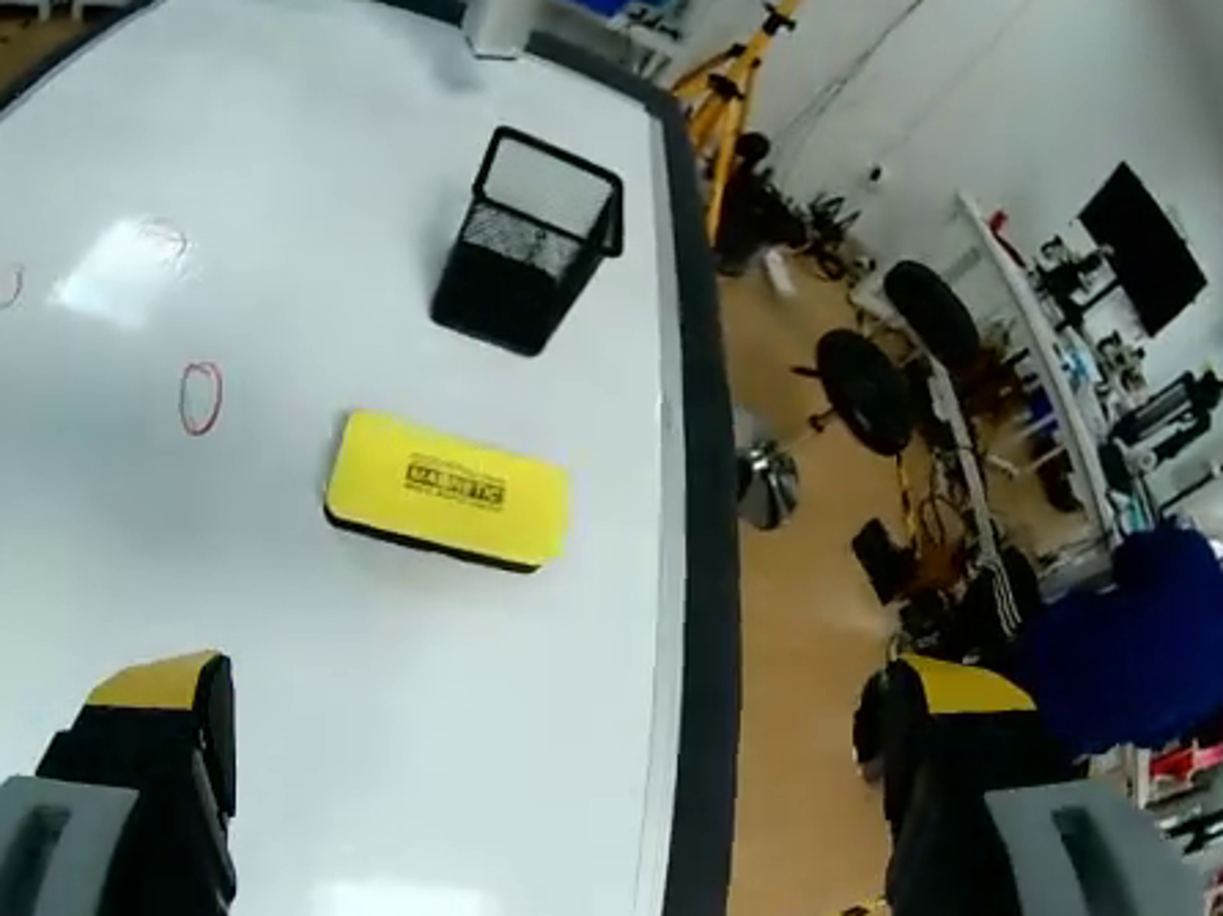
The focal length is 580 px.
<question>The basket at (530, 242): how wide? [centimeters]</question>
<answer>It measures about 6.9 cm.</answer>
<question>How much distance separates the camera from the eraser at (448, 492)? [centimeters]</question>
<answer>Around 25.2 cm.</answer>
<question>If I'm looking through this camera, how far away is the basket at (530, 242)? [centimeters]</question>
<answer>About 27.2 cm.</answer>
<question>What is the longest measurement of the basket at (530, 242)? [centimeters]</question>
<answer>Roughly 11.9 cm at its longest.</answer>
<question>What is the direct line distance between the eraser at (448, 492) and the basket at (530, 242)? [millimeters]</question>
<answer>Approximately 124 mm.</answer>
